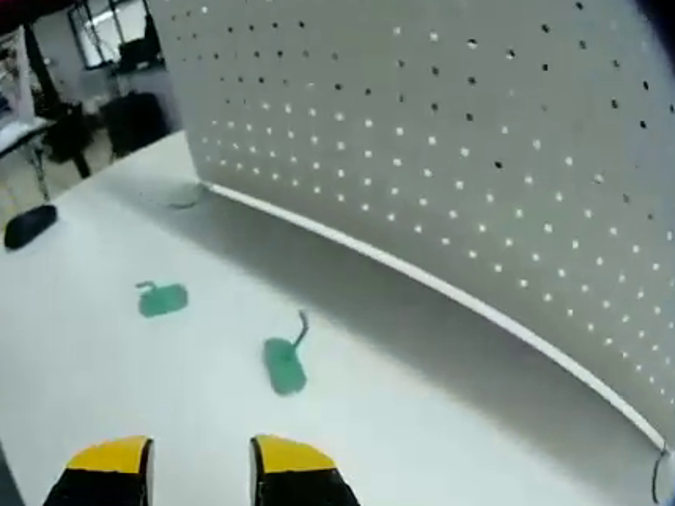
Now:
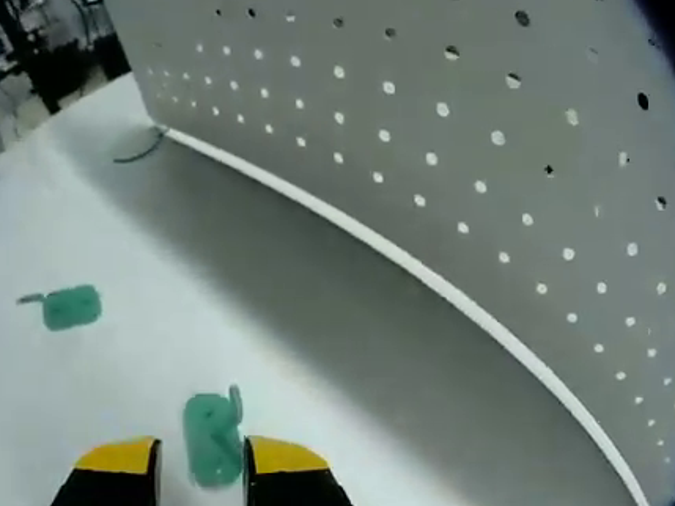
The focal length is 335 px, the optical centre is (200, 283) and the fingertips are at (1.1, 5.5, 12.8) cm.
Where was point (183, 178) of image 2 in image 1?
[232, 220]
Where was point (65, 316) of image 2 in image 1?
[156, 306]
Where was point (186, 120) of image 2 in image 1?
[230, 177]
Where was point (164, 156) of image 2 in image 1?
[211, 205]
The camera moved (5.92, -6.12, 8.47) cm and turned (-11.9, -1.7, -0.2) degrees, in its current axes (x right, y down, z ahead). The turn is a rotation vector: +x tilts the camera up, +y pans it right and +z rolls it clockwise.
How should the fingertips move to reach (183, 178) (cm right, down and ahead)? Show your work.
Match in image 1: (232, 220)
Lens distortion: small
With the camera's turn undone = (232, 220) rotated by (11.9, 1.7, 0.2) degrees = (245, 144)
Parallax in x = 245 − 183 = 62 px
Pixels from centre = 245 − 200 = 45 px
Depth = (focal length × move right − pixels from centre × move ahead) ÷ parallax = (335 × 5.92 − 45 × 8.47) ÷ 62 = (1983.2 − 381.15) ÷ 62 = 1602.05 ÷ 62 = 25.8 cm
Right of the camera ≈ -1.4 cm
Down from the camera ≈ -8.4 cm
From the fingertips = (right, down, depth) − fingertips = (-1.4, -8.4, 25.8) − (1.1, 5.5, 12.8) = (-2.5, -13.9, 13.0) cm
Between the fingers? no
